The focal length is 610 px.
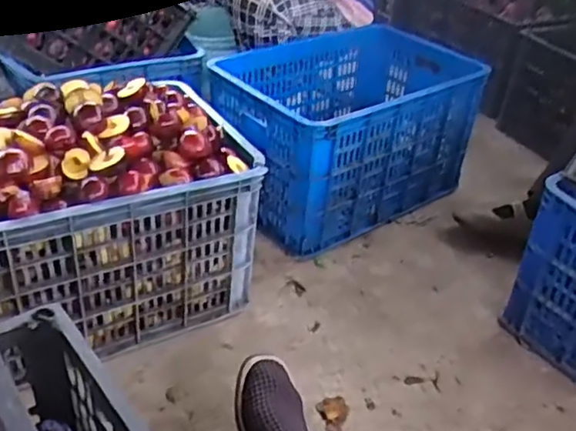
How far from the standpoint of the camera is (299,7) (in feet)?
4.452

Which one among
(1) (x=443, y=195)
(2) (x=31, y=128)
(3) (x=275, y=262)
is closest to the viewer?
(2) (x=31, y=128)

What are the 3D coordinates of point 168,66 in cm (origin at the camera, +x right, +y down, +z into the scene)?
(-24.4, -30.3, 124.9)

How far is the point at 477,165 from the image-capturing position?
1.688 metres

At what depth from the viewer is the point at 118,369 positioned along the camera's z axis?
38.67 inches

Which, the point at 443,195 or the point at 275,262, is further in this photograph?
the point at 443,195

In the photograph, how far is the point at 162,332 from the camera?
3.445 ft

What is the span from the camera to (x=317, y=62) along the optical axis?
4.829 ft

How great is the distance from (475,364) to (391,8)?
4.204 feet

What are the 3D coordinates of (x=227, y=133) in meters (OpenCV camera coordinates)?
(-0.101, -0.137, 1.025)

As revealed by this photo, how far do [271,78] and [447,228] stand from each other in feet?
1.724

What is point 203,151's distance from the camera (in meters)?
0.915

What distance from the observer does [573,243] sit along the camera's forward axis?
94.0cm

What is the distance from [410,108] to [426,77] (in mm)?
245

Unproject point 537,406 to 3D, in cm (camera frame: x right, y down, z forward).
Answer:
(40.5, 31.1, 99.8)

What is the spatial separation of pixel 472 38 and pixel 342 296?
3.025 ft

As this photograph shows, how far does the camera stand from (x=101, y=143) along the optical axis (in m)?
0.898

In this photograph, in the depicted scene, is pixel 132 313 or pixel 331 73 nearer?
pixel 132 313

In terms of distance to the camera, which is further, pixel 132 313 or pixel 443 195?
pixel 443 195

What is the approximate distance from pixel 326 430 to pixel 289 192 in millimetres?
443

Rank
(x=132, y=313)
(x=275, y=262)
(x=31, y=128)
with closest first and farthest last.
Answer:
(x=31, y=128) < (x=132, y=313) < (x=275, y=262)

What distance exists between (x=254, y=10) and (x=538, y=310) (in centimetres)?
80.2

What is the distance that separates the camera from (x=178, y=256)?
96.6 cm
